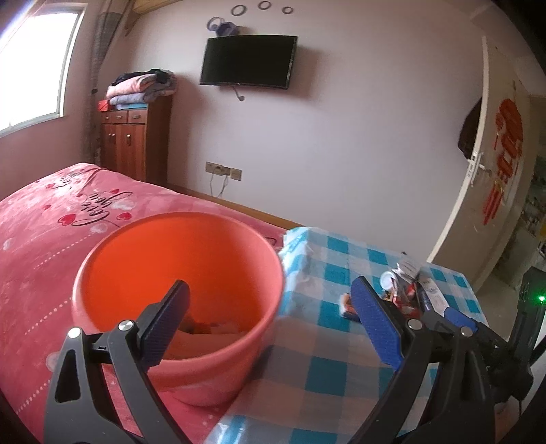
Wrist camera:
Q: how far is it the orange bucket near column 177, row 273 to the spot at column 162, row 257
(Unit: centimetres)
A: The vector from the orange bucket near column 177, row 273 to the spot at column 162, row 257 has a length of 3.5 cm.
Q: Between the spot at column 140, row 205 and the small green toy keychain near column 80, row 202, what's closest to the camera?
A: I'd need a view that shows the small green toy keychain, and this one doesn't.
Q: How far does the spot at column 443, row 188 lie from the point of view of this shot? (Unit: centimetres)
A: By my estimate, the spot at column 443, row 188 is 115.3 cm from the camera.
